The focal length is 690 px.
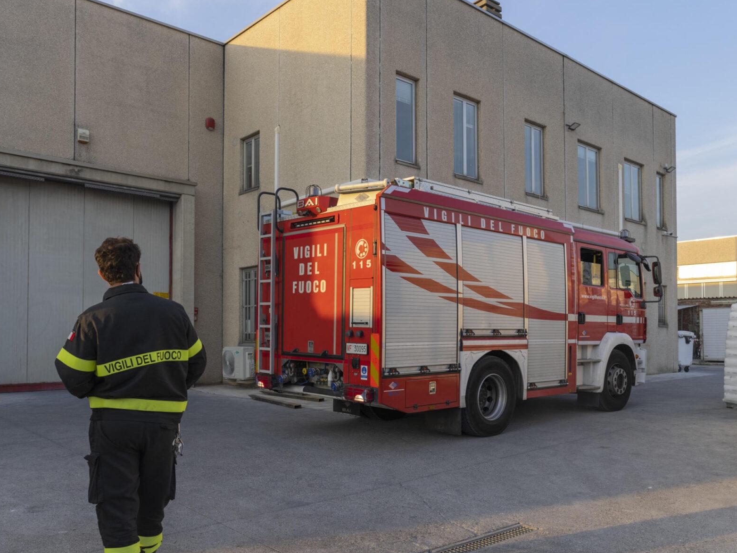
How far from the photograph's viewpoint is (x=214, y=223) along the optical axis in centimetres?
1570

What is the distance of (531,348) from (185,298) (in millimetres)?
8166

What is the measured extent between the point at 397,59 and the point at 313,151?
230 centimetres

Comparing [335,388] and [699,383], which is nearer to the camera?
[335,388]

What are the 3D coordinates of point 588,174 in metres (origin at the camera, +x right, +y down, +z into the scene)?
(5.73, -2.62, 17.90)

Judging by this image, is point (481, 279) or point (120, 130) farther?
point (120, 130)

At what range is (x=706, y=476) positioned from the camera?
21.1 ft

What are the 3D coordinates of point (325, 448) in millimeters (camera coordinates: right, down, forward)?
(-496, 1973, 7818)

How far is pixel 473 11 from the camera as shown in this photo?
1463cm

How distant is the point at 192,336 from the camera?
12.0 feet

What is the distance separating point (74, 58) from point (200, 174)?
3.26m

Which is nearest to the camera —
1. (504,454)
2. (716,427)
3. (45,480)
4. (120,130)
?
(45,480)

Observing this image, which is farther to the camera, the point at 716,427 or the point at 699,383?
the point at 699,383

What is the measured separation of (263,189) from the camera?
49.3 feet

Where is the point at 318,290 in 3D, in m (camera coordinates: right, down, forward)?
(-0.60, 0.18, 8.33)

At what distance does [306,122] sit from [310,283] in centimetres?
617

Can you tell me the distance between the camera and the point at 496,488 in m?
6.00

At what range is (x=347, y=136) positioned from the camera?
12.6m

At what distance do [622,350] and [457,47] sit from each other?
6977 mm

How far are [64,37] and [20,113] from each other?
1775 mm

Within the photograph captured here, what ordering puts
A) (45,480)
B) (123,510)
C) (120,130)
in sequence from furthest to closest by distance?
(120,130)
(45,480)
(123,510)

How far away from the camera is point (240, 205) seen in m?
15.4

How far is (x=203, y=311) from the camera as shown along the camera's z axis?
1528 centimetres
